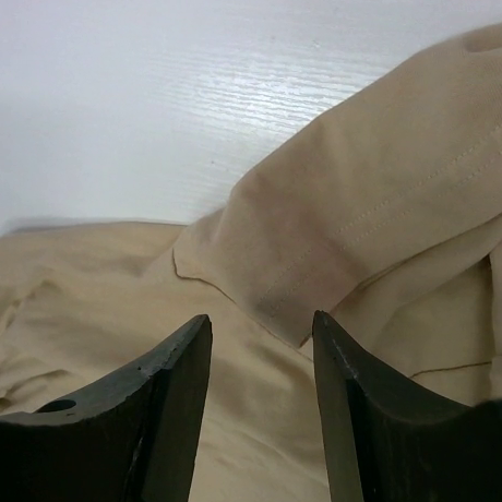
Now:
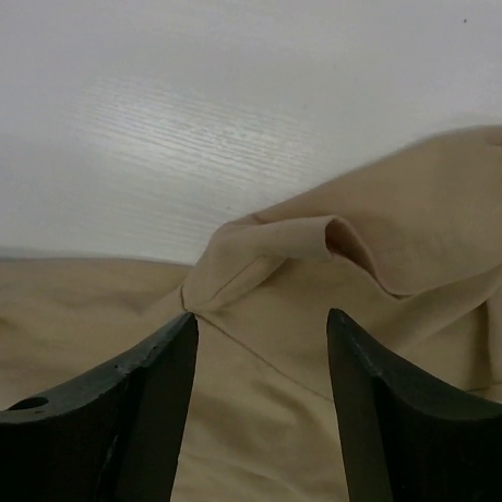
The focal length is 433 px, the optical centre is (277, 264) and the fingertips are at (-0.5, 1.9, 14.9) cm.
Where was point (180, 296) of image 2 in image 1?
[173, 257]
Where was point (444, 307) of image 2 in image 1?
[441, 263]
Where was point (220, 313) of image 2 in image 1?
[218, 275]
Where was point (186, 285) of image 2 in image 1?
[179, 245]
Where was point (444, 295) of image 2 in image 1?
[441, 249]
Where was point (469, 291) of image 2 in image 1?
[469, 244]
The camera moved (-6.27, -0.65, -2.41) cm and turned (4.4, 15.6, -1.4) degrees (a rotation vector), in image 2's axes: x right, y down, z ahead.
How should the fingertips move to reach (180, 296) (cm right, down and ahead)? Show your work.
Match in image 1: (173, 257)
Lens distortion: small
Without the rotation = (173, 257) rotated by (-4.4, -15.6, 1.4) degrees = (35, 287)
Shift in x = 35 - 180 = -145 px
Pixels from centre = 35 - 277 = -242 px
Depth = (focal length × move right - pixels from centre × move ahead) / shift = (433 × (-6.27) - (-242) × (-2.41)) / (-145) = (-2714.91 - 583.22) / (-145) = -3298.13 / (-145) = 22.7 cm
Right of the camera = (x - centre x) × depth / focal length = (180 - 277) × 22.7 / 433 = -5.1 cm
Down from the camera = (y - centre y) × depth / focal length = (296 - 264) × 22.7 / 433 = 1.7 cm
Offset = (right, down, depth) - fingertips = (-5.1, 1.7, 22.7) - (-0.5, 1.9, 14.9) = (-4.6, -0.2, 7.8) cm
Between the fingers? no
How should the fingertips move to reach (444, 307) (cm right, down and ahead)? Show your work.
Match in image 1: (441, 263)
Lens distortion: small
Without the rotation = (441, 263) rotated by (-4.4, -15.6, 1.4) degrees = (316, 298)
Shift in x = 316 - 444 = -128 px
Pixels from centre = 316 - 277 = 39 px
Depth = (focal length × move right - pixels from centre × move ahead) / shift = (433 × (-6.27) - 39 × (-2.41)) / (-128) = (-2714.91 - (-93.99)) / (-128) = -2620.92 / (-128) = 20.5 cm
Right of the camera = (x - centre x) × depth / focal length = (444 - 277) × 20.5 / 433 = 7.9 cm
Down from the camera = (y - centre y) × depth / focal length = (307 - 264) × 20.5 / 433 = 2.0 cm
Offset = (right, down, depth) - fingertips = (7.9, 2.0, 20.5) - (-0.5, 1.9, 14.9) = (8.4, 0.1, 5.6) cm
Between the fingers? no
